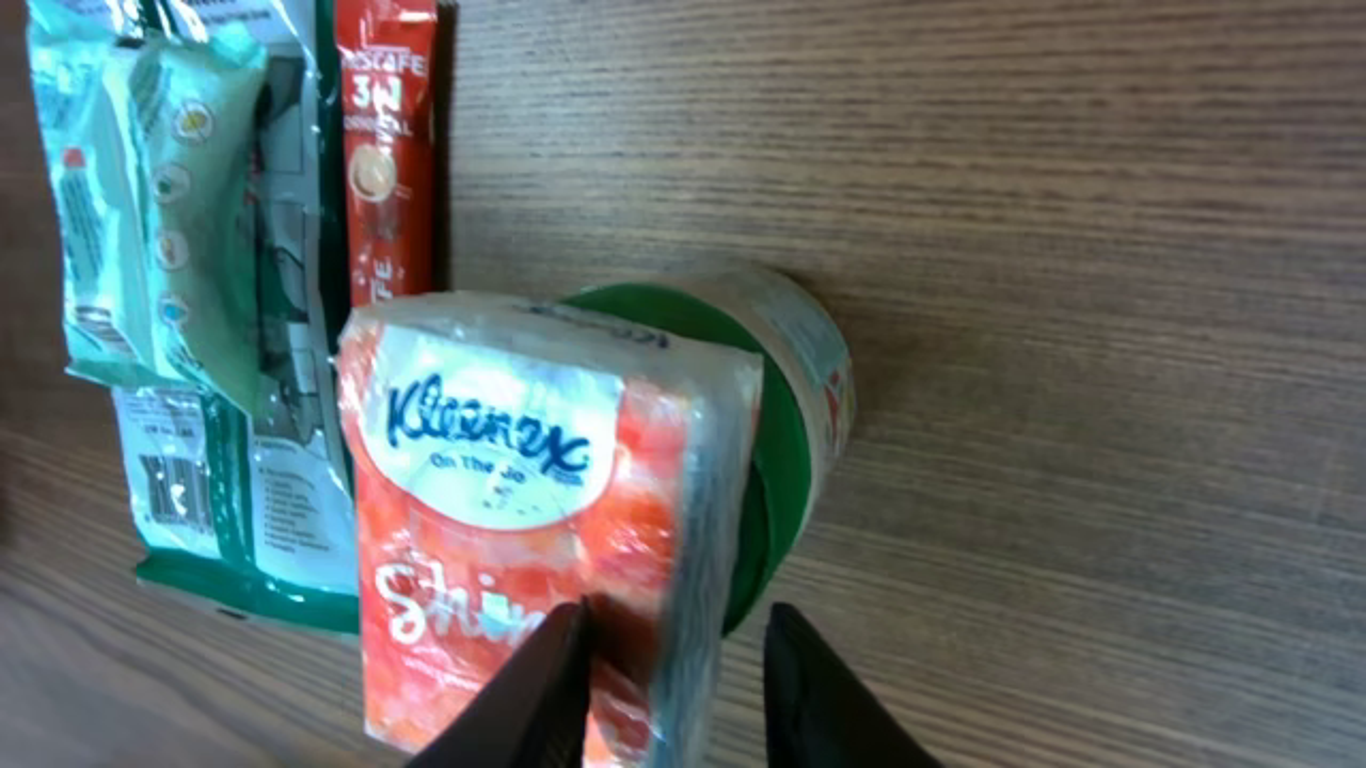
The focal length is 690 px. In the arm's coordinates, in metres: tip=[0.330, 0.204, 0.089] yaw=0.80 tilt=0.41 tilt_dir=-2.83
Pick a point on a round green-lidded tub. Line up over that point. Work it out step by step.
Round green-lidded tub: at (737, 308)
Spot straight below the gripper: (674, 636)
Error right in the picture ≈ -0.005 m, after correcting for the viewing angle (in raw pixels, the point is right of the landing spot)
Error up in the picture ≈ 0.040 m
Picture right, in the arm's axes = (cos(yaw), sin(yaw)) = (cos(0.80), sin(0.80)) = (0.697, 0.717)
Picture up, in the arm's axes = (-sin(yaw), cos(yaw)) = (-0.717, 0.697)
Move = error right × picture right + error up × picture up = -0.005 × (0.697, 0.717) + 0.040 × (-0.717, 0.697) = (-0.032, 0.024) m
New position = tip + move = (0.330, 0.204) + (-0.032, 0.024) = (0.298, 0.228) m
Distance to move = √((-0.032)² + 0.024²) = 0.040 m
Lined up before moving (within 0.02 m)? 0.040 ≥ 0.02, so no
